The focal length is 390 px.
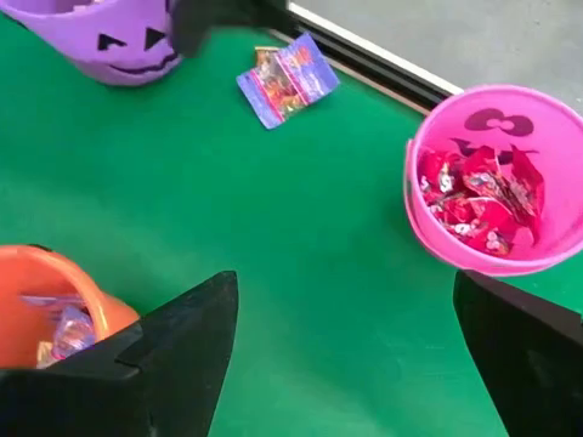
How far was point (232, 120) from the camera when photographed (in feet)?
1.487

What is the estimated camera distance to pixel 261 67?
450 mm

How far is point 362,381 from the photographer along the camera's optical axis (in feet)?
1.185

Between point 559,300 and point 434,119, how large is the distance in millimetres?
221

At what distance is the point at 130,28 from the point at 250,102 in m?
0.135

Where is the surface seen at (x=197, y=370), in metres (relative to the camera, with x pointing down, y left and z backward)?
(0.030, 0.019, -0.079)

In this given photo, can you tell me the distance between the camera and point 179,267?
1.350 ft

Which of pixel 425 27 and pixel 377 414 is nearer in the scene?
pixel 377 414

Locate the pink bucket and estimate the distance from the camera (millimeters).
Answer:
[508, 182], 357 millimeters

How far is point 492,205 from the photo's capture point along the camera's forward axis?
0.335 m

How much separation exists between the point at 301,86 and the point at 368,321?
0.259m

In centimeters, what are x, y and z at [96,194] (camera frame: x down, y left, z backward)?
(-2.6, 21.3, -44.5)

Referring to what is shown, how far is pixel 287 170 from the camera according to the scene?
1.407 ft

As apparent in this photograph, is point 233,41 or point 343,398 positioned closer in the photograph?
point 343,398

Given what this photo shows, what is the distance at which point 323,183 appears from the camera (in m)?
0.420

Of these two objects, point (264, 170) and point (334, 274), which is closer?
point (334, 274)

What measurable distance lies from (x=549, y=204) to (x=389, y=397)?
8.77 inches

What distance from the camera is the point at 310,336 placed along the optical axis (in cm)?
37.8
